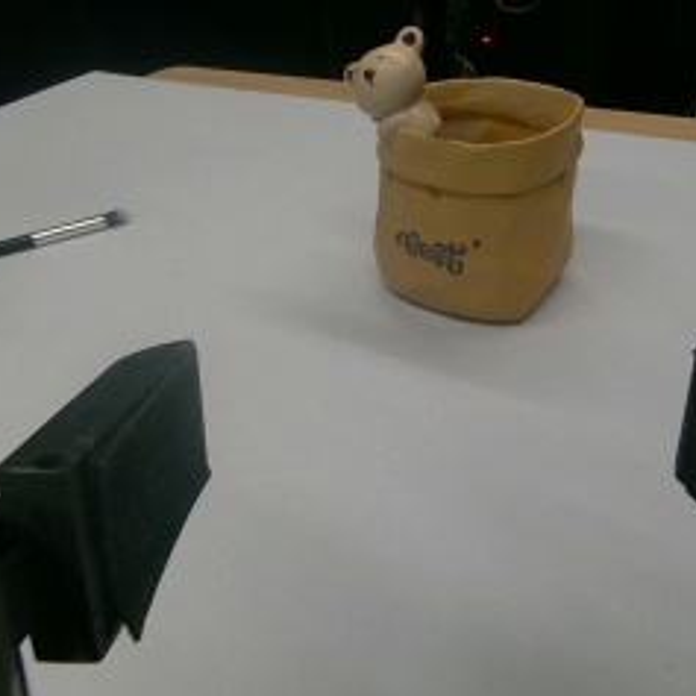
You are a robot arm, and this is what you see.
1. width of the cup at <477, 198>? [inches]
Approx. 3 inches
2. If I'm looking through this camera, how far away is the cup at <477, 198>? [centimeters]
Approx. 23 centimeters
